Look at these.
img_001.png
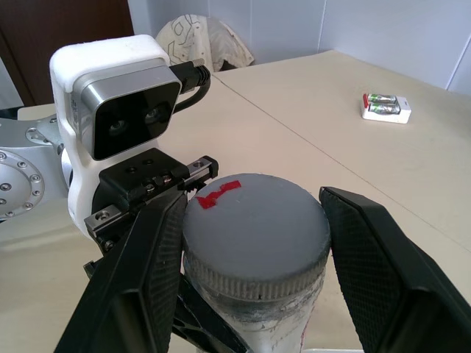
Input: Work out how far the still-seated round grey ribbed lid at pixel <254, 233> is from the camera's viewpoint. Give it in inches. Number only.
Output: 3.5
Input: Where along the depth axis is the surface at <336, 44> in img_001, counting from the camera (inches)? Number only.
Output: 31.6
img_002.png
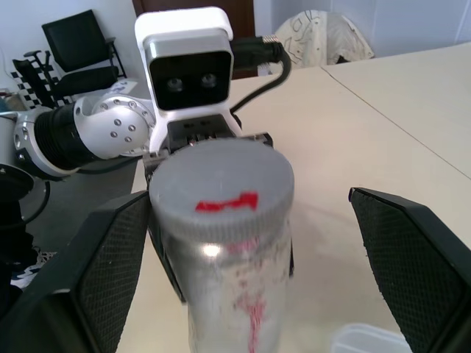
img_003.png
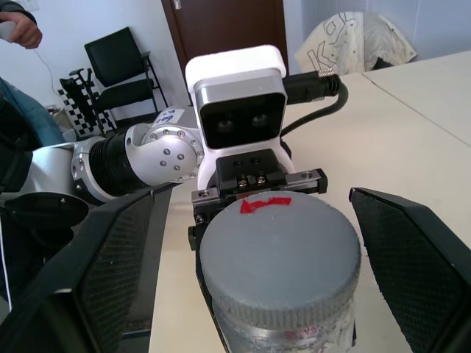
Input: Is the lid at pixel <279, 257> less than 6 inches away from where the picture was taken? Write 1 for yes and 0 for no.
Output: 1
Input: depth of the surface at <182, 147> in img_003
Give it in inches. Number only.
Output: 9.8
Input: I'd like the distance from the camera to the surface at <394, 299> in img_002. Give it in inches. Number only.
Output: 3.0
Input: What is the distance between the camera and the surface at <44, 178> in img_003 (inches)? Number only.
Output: 10.6
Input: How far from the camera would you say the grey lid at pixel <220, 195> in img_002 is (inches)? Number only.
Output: 3.3
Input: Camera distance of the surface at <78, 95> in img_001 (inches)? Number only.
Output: 4.3
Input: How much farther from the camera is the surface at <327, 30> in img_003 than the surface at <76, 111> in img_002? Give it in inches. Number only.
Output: 39.9
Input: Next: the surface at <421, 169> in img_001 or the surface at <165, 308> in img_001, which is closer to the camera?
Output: surface at <165, 308> in img_001
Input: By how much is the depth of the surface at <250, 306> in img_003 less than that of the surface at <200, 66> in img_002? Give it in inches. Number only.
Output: 2.9
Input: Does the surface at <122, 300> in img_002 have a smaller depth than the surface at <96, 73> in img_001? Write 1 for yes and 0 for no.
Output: 1
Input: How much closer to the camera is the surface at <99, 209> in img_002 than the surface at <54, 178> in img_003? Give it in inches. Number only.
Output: 7.8
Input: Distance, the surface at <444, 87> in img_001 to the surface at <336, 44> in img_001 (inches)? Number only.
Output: 12.1
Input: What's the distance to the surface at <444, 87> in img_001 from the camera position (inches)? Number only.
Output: 24.0
